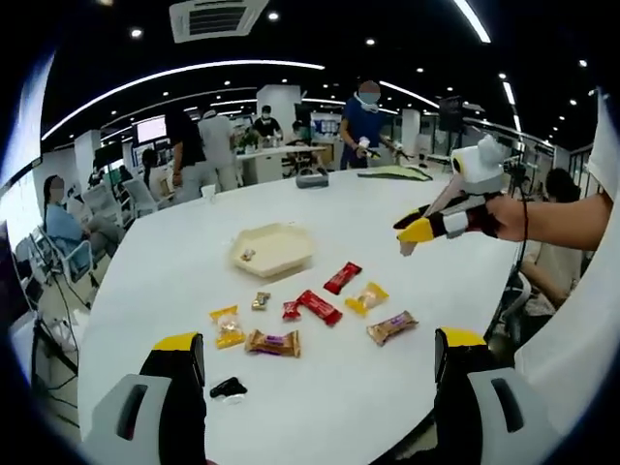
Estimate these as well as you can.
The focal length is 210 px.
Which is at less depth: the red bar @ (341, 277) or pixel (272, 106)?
red bar @ (341, 277)
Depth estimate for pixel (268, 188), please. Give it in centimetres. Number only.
103.4
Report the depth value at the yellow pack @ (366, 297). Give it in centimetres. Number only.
34.5
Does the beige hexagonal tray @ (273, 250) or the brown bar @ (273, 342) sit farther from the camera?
beige hexagonal tray
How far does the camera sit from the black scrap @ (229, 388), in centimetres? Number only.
20.4
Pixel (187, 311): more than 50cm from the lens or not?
no
